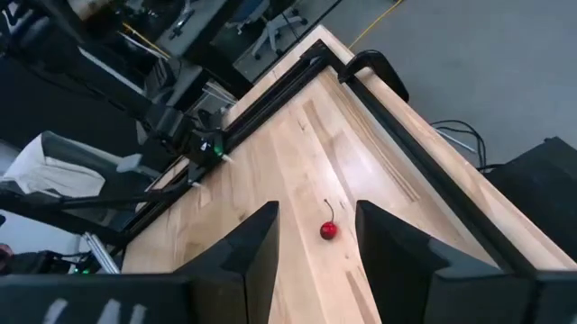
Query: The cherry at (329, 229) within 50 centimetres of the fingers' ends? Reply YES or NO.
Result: YES
